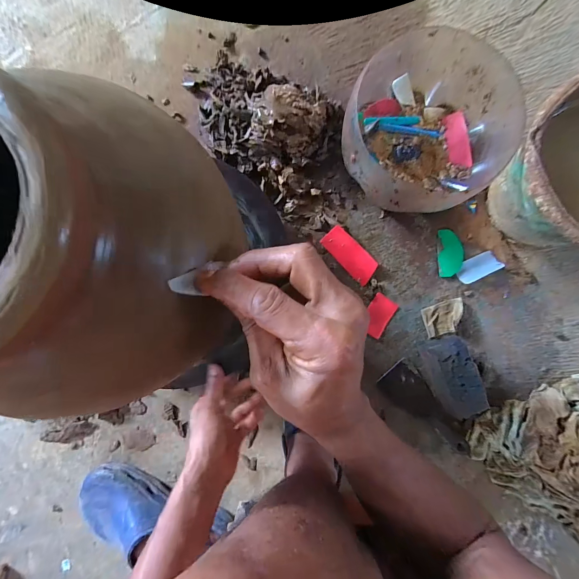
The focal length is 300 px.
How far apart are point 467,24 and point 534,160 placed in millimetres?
371

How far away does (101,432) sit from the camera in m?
0.52

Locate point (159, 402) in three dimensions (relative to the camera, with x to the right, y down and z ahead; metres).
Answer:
(-0.226, 0.197, 0.521)

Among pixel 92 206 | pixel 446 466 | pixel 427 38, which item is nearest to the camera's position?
pixel 92 206

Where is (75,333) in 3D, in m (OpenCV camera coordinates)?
(-0.109, 0.023, 0.153)

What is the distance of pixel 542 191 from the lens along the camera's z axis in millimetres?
377

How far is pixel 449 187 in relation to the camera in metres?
0.51

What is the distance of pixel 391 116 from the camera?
518mm

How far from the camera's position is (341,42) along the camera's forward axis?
54.6 centimetres

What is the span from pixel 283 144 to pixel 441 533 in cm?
52.5

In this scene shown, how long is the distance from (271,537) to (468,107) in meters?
0.64

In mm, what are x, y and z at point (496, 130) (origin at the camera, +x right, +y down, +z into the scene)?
(325, -250, 468)

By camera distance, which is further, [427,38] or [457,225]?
[457,225]

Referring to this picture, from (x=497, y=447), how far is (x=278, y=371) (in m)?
0.53

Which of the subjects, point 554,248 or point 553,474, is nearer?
point 553,474

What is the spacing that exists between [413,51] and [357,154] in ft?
0.68

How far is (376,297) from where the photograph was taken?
0.53 meters

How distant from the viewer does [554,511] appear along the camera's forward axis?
489mm

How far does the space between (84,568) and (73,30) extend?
0.94 m

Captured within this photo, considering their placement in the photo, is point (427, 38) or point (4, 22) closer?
point (427, 38)

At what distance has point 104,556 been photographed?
516 mm

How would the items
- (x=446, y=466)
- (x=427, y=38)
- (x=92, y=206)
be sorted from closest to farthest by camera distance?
1. (x=92, y=206)
2. (x=427, y=38)
3. (x=446, y=466)

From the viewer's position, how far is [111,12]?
1.728ft
